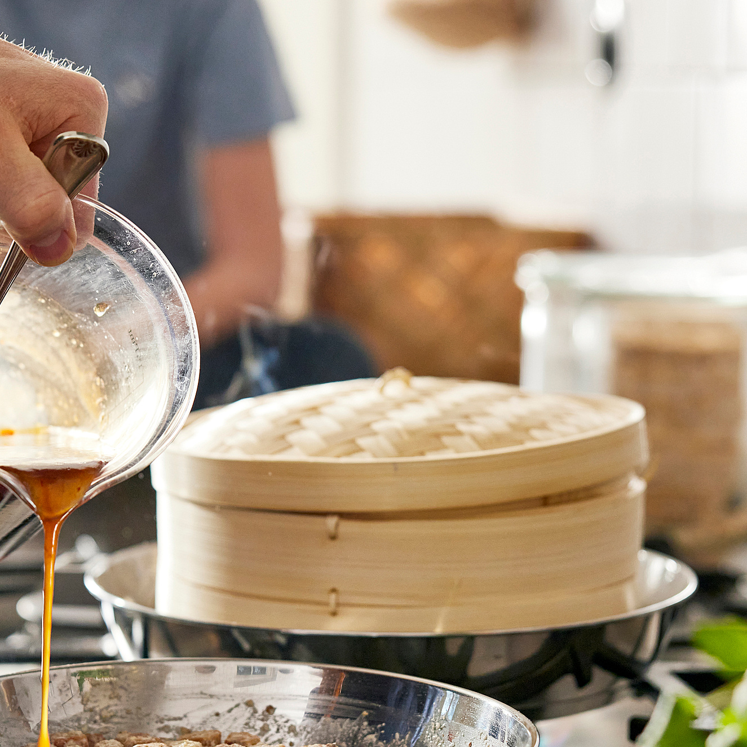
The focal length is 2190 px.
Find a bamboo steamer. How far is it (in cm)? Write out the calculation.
Pixel: (404, 515)
Opposite edges: (157, 525), (641, 505)
Size in the image = √((641 − 157)² + (525 − 505)²) = 484 px
Actual size ≈ 19.3 cm
Depth = focal length × actual size / size in the image = 2190 × 19.3 / 484 = 87.3 cm
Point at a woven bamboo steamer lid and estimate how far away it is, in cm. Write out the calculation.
Pixel: (403, 474)
Opposite edges: (156, 461), (643, 437)
Size in the image = √((643 − 156)² + (461 − 437)²) = 488 px
Actual size ≈ 19.5 cm
Depth = focal length × actual size / size in the image = 2190 × 19.5 / 488 = 87.5 cm
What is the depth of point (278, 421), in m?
0.914
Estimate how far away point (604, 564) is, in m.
0.892
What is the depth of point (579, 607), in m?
0.881
